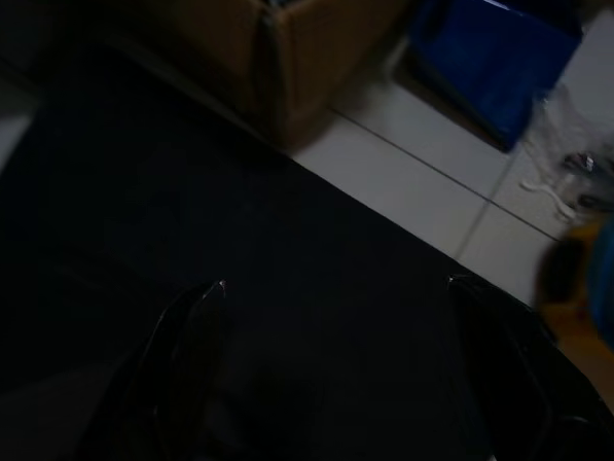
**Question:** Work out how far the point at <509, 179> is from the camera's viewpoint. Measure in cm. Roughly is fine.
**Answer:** It's roughly 70 centimeters from the lens.

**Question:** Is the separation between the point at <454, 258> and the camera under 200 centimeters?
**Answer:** yes

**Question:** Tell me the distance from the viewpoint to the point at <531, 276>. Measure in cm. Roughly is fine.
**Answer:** Its depth is about 67 centimeters.

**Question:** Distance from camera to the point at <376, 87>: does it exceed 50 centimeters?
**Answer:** yes

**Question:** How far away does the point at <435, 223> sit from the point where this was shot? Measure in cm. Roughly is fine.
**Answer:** I'd estimate 69 centimeters.

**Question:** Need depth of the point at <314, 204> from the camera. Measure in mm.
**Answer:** Somewhere near 702 millimeters.

